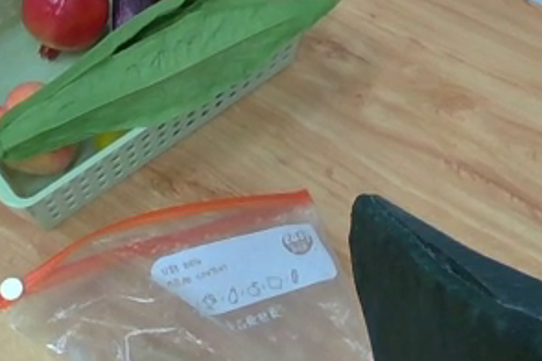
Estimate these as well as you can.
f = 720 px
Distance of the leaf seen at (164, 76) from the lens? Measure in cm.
Approx. 51.7 centimeters
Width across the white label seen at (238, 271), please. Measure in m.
Approx. 0.048 meters
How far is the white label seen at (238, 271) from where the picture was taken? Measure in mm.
Approx. 510 millimeters
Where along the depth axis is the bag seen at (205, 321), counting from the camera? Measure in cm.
Approx. 48.1 centimeters
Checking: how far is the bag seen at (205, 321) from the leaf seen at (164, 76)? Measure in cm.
Approx. 17.2 centimeters
